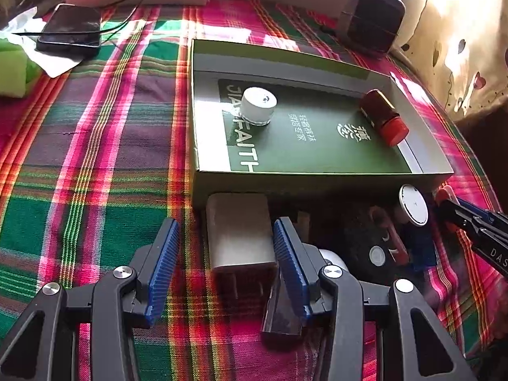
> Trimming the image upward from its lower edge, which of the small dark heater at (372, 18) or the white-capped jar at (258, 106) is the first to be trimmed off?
The white-capped jar
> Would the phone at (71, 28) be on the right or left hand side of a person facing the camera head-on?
Right
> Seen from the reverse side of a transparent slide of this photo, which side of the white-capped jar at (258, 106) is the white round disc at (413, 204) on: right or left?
Left
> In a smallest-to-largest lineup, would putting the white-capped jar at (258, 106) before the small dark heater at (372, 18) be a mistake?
No
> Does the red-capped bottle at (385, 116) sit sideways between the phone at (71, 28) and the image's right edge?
Yes
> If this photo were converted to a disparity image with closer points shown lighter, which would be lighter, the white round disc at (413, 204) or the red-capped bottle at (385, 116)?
The white round disc
